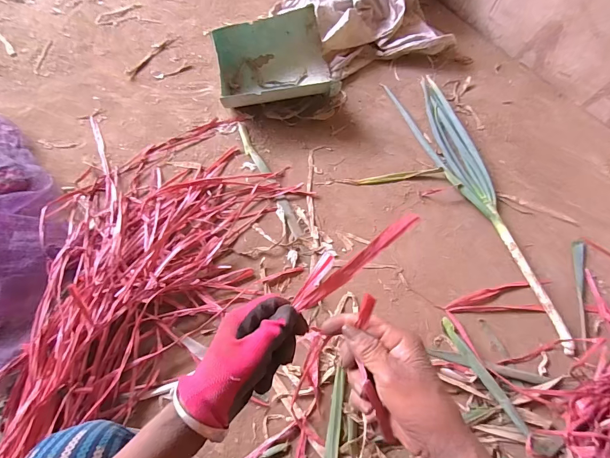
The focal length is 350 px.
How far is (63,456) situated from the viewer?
12.04 inches

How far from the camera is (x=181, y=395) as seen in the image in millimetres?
286

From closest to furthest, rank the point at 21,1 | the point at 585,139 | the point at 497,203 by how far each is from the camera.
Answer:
the point at 497,203, the point at 585,139, the point at 21,1

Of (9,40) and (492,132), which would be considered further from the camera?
(9,40)

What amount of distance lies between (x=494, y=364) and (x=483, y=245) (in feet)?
0.96

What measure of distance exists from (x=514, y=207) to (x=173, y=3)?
1437 millimetres

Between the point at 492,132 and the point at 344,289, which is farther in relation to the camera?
the point at 492,132

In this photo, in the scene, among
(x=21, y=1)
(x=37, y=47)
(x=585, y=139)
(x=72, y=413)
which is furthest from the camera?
(x=21, y=1)

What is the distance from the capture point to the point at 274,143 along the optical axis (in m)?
1.03

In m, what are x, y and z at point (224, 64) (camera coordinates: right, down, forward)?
(-0.256, -0.522, 1.100)

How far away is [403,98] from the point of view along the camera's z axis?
1.15m

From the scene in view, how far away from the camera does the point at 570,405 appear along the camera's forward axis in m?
0.69

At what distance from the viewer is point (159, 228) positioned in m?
0.84

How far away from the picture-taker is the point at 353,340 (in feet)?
1.03

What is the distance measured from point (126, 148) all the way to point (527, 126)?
1.23m

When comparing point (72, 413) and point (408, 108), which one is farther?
point (408, 108)

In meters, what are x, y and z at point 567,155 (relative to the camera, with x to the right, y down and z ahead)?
(0.793, -0.223, 1.050)

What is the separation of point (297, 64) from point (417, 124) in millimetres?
438

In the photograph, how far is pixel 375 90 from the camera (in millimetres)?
1162

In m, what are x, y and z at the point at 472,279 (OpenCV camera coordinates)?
(0.408, 0.123, 0.848)

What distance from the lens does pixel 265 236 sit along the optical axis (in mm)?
883

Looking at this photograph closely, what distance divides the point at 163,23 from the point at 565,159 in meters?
1.45

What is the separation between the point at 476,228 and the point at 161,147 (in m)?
0.90
